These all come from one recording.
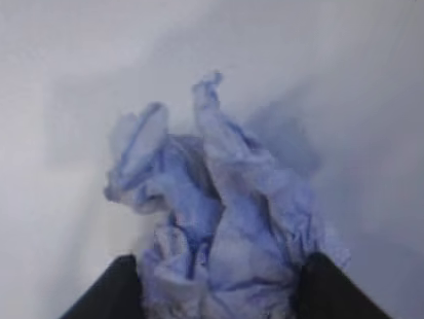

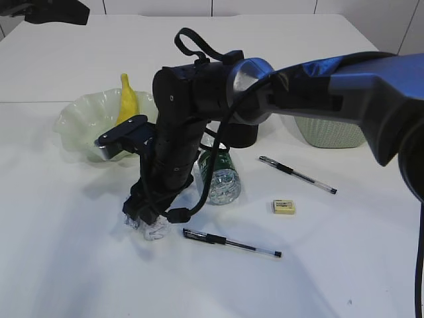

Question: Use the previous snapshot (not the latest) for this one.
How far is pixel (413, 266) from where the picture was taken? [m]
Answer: 0.147

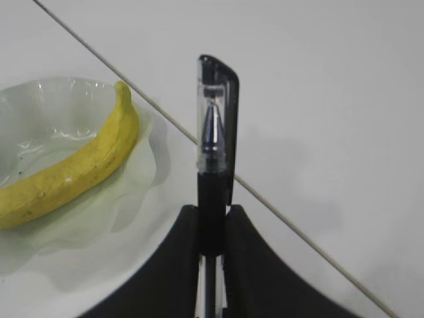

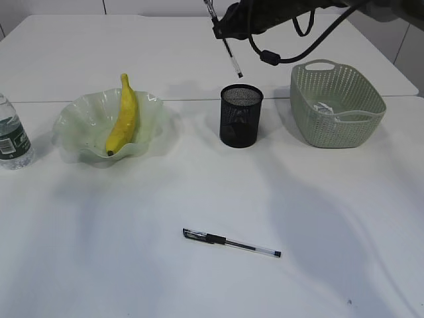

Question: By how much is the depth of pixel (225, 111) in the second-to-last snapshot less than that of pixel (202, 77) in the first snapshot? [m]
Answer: 0.043

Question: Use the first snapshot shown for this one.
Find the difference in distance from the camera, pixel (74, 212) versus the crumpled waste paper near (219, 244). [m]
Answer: 0.046

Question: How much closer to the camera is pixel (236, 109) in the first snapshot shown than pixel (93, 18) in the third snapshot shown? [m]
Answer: 0.402

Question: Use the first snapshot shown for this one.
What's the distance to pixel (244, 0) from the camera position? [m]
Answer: 0.146

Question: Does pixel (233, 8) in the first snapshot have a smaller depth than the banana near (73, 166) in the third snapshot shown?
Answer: yes

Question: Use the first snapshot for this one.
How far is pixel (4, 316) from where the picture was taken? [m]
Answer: 0.162

